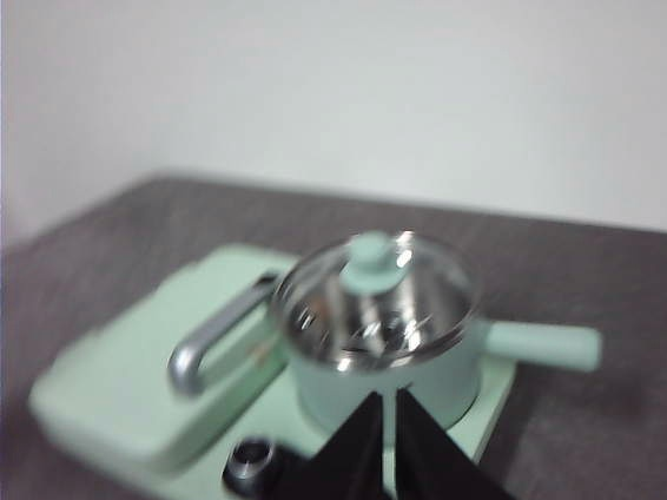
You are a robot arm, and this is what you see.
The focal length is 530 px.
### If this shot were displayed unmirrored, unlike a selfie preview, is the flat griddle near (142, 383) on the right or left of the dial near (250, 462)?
left

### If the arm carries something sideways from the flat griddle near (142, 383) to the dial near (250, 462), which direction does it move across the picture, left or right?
right

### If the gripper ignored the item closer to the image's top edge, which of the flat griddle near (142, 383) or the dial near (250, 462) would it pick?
the dial

